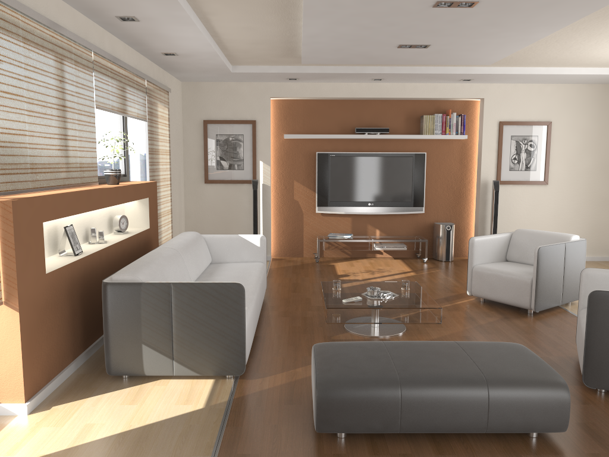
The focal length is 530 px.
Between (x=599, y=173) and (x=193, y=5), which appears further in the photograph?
(x=599, y=173)

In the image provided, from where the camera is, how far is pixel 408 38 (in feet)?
15.5

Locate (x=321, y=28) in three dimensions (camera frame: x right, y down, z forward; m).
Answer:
(0.14, -1.66, 4.37)

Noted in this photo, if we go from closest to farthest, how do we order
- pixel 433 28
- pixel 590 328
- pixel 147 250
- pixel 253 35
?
pixel 590 328 < pixel 433 28 < pixel 253 35 < pixel 147 250

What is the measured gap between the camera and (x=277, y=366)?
12.1 ft

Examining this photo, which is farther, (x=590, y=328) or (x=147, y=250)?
(x=147, y=250)

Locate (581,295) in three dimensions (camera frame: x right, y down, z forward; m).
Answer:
(2.01, 0.49, 3.82)

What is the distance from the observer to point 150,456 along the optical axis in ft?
8.35

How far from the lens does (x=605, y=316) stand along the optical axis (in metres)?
3.14

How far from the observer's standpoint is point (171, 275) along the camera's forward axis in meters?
3.92

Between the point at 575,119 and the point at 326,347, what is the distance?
6141mm

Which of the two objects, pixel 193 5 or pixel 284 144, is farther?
pixel 284 144

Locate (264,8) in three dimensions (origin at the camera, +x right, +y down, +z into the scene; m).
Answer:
(-0.31, -1.71, 4.10)

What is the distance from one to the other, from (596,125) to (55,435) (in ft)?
25.0

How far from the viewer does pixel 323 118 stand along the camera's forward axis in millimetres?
7648

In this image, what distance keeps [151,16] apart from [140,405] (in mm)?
2826

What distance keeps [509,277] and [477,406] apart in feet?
8.75

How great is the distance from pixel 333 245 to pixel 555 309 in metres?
3.45

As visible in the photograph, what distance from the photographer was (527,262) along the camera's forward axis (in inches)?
215

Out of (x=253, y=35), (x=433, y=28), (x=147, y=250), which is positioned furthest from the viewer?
(x=147, y=250)

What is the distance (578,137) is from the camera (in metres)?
7.47

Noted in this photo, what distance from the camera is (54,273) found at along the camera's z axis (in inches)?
130

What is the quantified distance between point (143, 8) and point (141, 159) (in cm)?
273
